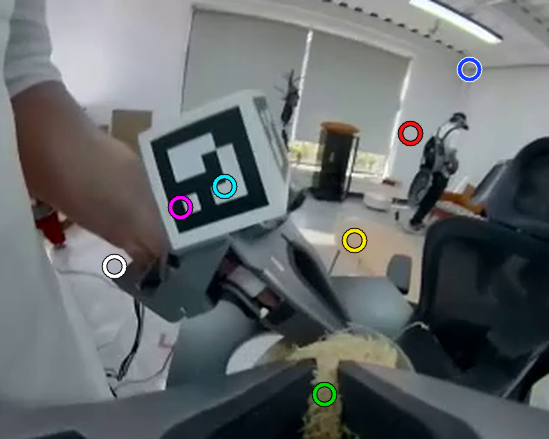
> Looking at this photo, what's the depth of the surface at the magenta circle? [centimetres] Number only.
14
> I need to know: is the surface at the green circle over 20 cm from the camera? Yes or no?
No.
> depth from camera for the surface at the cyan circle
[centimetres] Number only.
13
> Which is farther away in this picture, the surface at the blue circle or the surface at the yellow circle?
surface at the blue circle
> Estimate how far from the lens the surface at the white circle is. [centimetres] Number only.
185
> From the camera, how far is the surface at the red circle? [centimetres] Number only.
378
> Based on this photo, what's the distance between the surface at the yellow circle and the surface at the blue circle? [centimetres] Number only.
414
